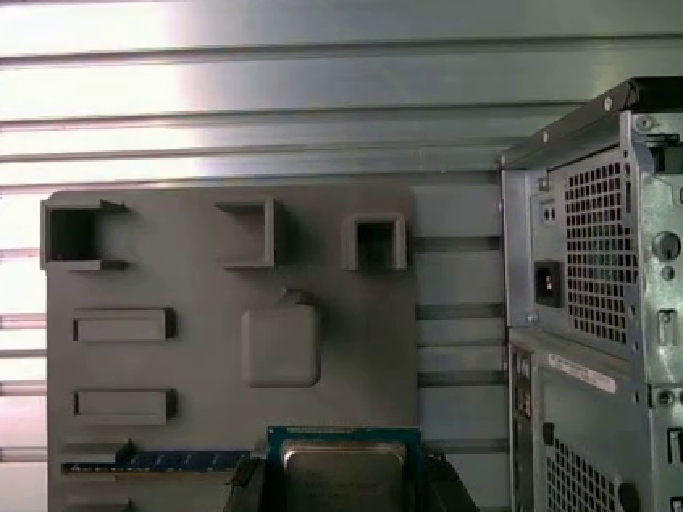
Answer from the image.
Q: How much greater is the camera distance to point (217, 364) than to point (603, 235)?
A: Approx. 3.9 inches
Q: Where along the depth axis is point (55, 194), counting from the camera?
A: Approx. 14.3 inches
Q: what is distance of point (167, 299) to the camera
A: Approx. 14.7 inches
